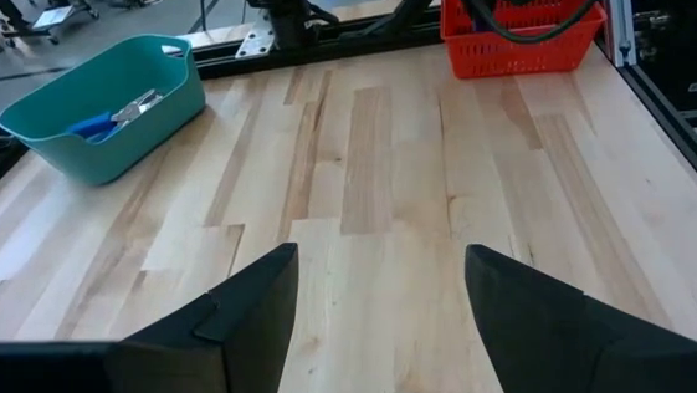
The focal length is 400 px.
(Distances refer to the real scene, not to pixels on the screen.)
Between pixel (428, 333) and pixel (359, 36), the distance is 15.7 inches.
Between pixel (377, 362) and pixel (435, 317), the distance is 1.9 inches.
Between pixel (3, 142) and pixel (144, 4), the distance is 147.8 inches.
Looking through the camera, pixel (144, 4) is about 140.3 inches away.
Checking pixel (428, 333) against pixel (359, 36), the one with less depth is pixel (428, 333).
